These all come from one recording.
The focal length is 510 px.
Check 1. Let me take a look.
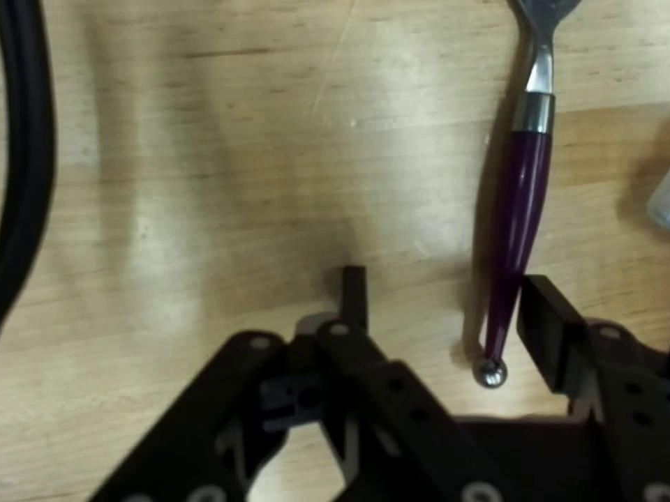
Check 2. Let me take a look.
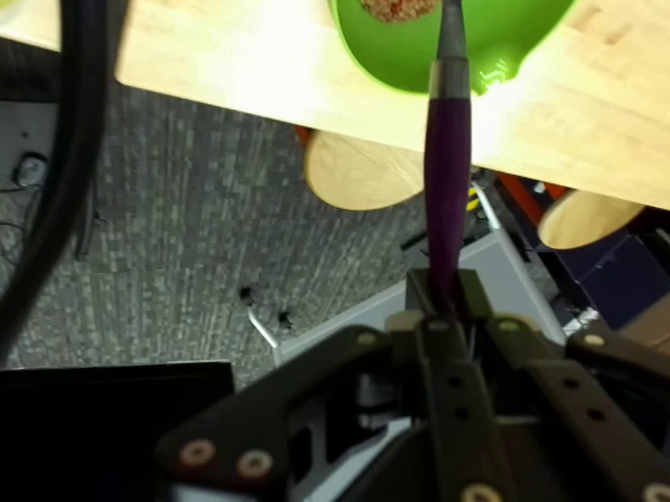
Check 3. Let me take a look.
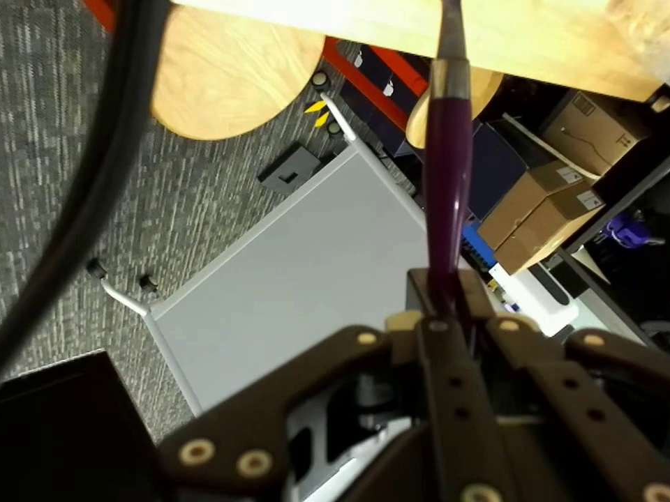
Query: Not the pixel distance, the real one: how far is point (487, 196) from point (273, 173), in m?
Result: 0.969
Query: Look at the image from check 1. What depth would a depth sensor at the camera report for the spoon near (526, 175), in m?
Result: 0.161
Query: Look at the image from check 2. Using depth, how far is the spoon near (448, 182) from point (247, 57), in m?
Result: 0.325
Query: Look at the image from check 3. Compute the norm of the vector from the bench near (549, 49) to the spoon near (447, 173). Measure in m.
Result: 0.661
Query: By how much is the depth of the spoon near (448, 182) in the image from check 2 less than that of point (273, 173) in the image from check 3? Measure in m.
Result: 2.132
